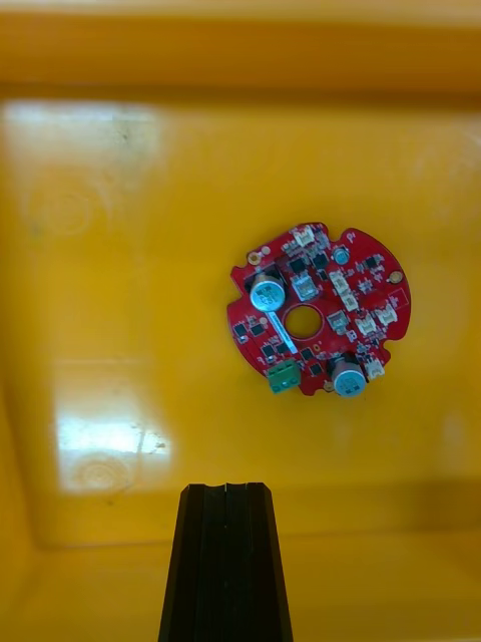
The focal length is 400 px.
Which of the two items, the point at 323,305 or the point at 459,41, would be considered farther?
the point at 323,305

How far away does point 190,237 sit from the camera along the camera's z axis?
193 millimetres

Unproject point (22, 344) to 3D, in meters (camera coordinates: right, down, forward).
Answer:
(-0.110, 0.018, 0.207)

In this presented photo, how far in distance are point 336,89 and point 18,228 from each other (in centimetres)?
16.0

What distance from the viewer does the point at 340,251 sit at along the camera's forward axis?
0.182 m

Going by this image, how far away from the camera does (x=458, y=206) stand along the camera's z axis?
7.70 inches

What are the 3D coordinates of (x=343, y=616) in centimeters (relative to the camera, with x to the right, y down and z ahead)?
(6.2, 16.9, 21.6)

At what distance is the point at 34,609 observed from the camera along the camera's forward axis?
21.9 cm

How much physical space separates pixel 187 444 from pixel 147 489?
41 millimetres

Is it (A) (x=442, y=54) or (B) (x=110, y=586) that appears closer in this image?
(A) (x=442, y=54)

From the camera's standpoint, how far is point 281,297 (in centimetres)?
18.0

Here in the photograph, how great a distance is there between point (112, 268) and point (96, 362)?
54 millimetres

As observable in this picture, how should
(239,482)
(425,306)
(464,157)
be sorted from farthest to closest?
(239,482) > (425,306) > (464,157)

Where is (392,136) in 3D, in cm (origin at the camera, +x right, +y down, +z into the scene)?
(7.6, -8.2, 18.3)

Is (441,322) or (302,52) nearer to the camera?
(302,52)

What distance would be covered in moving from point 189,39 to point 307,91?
6.9cm

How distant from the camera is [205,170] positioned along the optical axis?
0.183 meters

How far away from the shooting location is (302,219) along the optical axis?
193mm

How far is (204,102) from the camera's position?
173 mm

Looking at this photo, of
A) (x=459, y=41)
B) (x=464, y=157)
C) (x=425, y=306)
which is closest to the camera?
(x=459, y=41)

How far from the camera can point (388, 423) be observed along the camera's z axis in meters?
0.236

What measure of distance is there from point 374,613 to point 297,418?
0.114 metres
